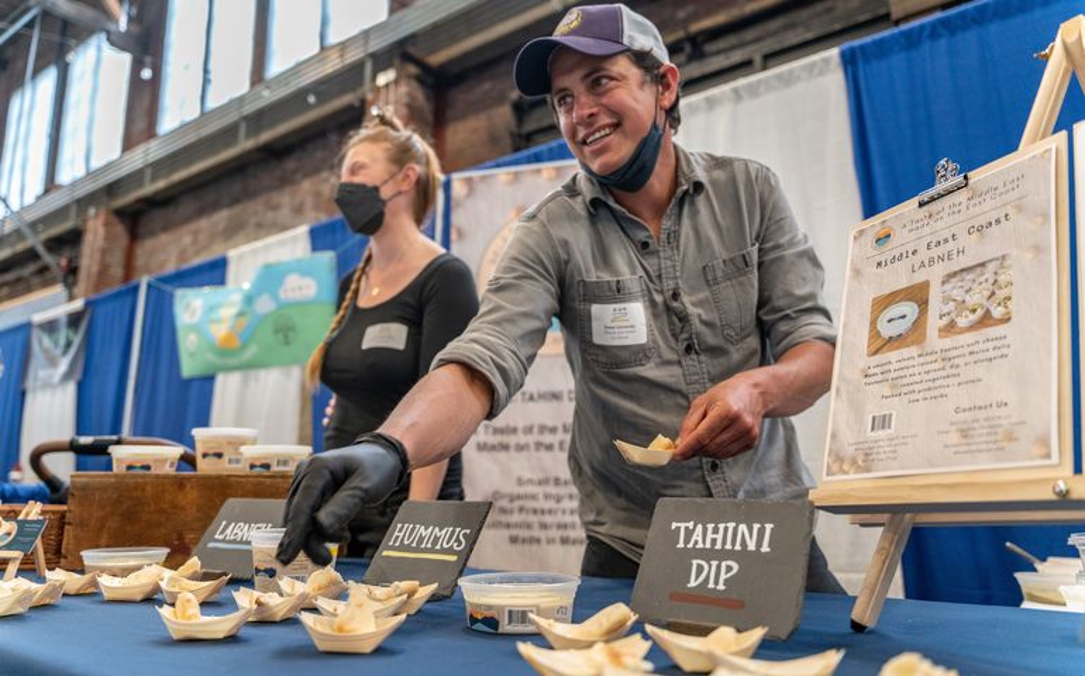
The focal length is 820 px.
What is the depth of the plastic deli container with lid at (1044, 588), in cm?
119.9
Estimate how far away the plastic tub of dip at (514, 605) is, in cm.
83.4
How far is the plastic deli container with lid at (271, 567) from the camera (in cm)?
109.9
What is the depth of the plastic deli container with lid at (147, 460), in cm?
160.4
